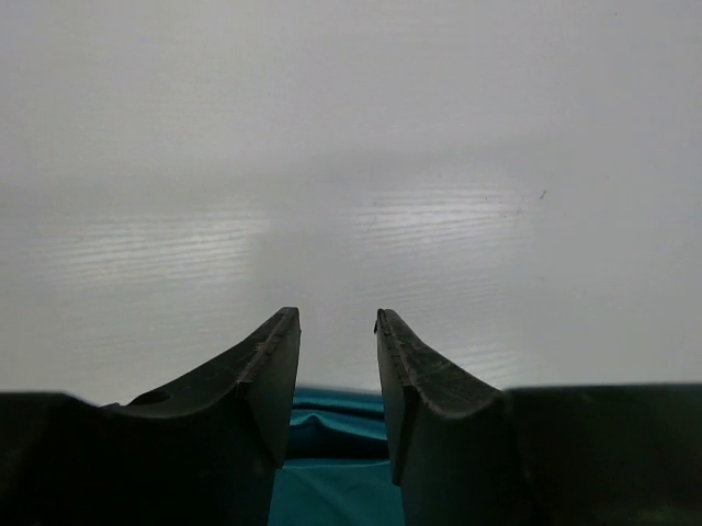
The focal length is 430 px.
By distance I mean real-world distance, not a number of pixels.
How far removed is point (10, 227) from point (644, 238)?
13.87 inches

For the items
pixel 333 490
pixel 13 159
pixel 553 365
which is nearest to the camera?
pixel 13 159

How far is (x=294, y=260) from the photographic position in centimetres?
23.1

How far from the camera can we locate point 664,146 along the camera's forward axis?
25.7 cm

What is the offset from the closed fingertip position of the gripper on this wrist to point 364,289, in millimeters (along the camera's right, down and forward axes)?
(12, -5, 91)

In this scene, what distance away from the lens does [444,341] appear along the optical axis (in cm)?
25.2

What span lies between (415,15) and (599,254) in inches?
6.91

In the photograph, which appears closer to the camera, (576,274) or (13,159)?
(13,159)

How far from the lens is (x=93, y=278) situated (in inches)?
8.48

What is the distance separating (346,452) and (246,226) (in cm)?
13.8

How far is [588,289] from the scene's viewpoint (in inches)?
10.34

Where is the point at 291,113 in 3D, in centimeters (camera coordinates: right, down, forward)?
(-3.2, -8.0, 22.0)

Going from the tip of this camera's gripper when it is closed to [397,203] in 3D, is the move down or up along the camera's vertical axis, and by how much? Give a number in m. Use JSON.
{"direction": "up", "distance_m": 0.052}

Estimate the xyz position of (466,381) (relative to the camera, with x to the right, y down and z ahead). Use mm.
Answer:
(22, 22, 82)

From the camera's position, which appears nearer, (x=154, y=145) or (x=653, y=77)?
(x=154, y=145)

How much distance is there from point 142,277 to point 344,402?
12.9cm

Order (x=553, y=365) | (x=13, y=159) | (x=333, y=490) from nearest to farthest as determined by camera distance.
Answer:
1. (x=13, y=159)
2. (x=333, y=490)
3. (x=553, y=365)

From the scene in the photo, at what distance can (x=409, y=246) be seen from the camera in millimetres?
241

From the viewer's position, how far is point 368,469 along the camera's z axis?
24.5 cm

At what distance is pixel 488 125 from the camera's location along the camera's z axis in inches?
9.38

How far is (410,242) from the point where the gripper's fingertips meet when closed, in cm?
10.4

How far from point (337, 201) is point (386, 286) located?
55 mm

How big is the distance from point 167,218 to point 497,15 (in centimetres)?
20.7

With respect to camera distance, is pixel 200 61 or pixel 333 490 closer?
pixel 200 61

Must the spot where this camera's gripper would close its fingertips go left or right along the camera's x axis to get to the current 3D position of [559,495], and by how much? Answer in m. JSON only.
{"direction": "right", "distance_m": 0.026}

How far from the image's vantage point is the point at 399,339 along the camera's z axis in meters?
0.112

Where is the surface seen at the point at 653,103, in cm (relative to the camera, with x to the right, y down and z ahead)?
(17.8, -9.9, 25.3)
